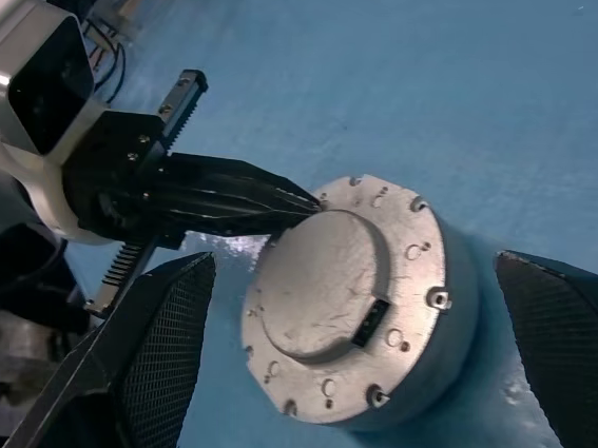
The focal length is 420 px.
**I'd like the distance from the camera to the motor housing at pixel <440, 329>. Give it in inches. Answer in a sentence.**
The motor housing at pixel <440, 329> sits 4.9in from the camera.

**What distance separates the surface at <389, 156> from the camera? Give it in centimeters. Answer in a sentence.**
The surface at <389, 156> sits 23.0cm from the camera.

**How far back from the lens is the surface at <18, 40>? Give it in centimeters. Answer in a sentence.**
Relative to the camera, the surface at <18, 40> sits at a depth of 13.0cm.

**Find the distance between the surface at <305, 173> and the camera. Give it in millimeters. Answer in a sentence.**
Relative to the camera, the surface at <305, 173> sits at a depth of 276mm.

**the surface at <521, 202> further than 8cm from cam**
Yes.

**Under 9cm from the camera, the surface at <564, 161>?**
No.

